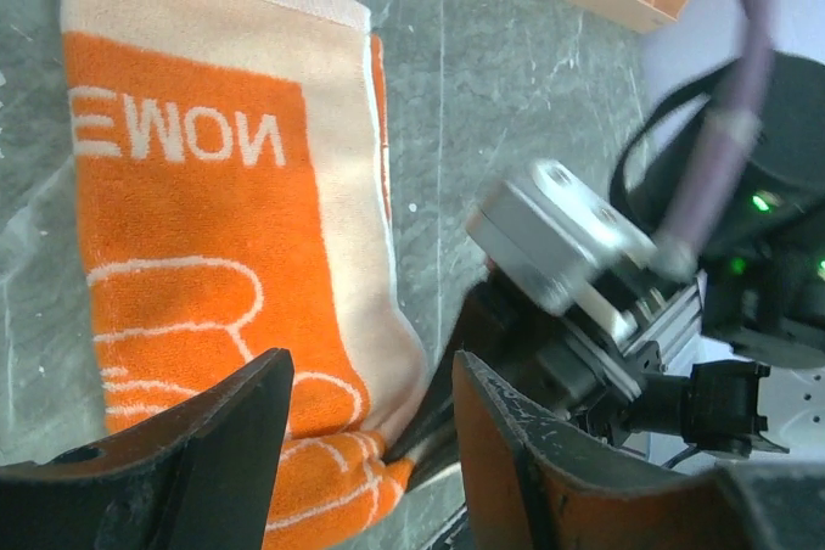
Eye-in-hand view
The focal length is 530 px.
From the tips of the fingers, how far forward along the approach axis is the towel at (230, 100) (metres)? Along where the gripper points, the separation between its tips and the towel at (230, 100) is 0.154 m.
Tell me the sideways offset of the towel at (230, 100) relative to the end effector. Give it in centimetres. The arm's lateral step to align the jaws with the towel at (230, 100) is 7.4 cm to the left.
